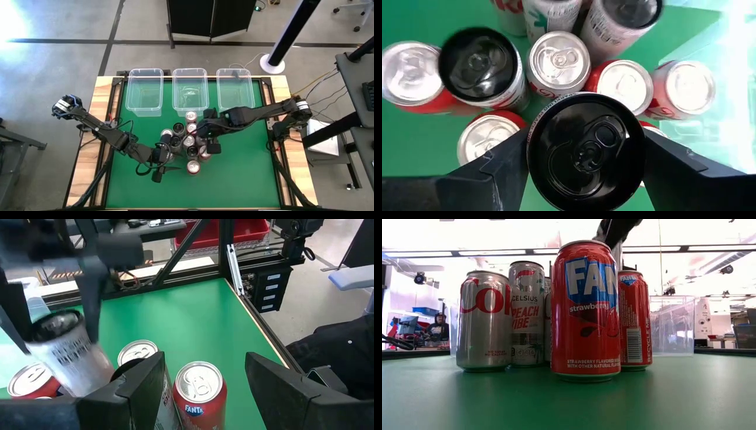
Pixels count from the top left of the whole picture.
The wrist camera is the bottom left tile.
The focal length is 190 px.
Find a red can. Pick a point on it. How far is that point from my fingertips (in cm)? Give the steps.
Where the fingertips would meet: pixel (206, 359), depth ≈ 11.0 cm
Red can: pixel (198, 395), depth ≈ 20.4 cm
Forward = object depth − fingertip depth = 20.4 − 11.0 = 9.4 cm
Right of the fingertips ≈ 0.0 cm
Down from the fingertips ≈ 5.5 cm
Straight-line distance = √(forward² + right² + down²) = √(9.4² + 0.0² + 5.5²) = 10.9 cm
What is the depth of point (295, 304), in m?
1.83
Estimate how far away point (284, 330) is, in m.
1.59
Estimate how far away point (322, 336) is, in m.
0.63
